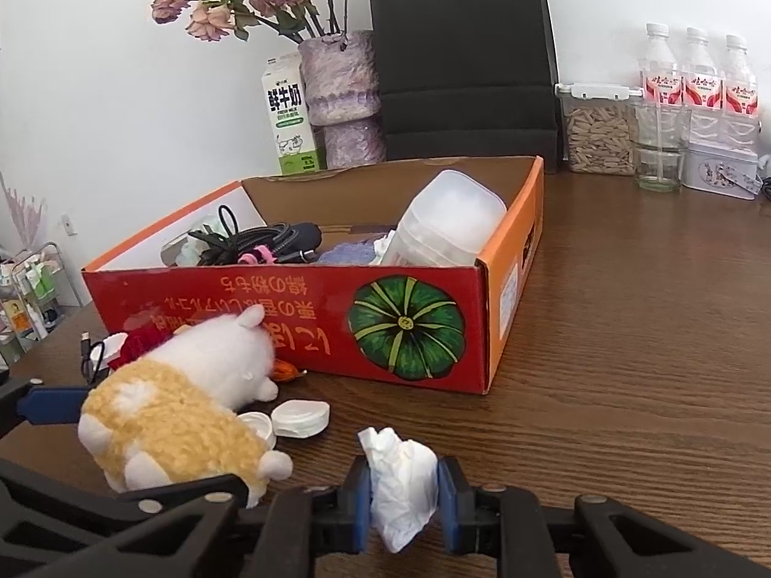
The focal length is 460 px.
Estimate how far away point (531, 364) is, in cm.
24.5
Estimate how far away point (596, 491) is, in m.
0.17
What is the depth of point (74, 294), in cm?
152.3
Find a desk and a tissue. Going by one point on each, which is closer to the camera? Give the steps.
Desk: pixel (682, 374), depth ≈ 21.7 cm
Tissue: pixel (404, 479), depth ≈ 13.4 cm
Depths: 13.4 < 21.7
Answer: tissue
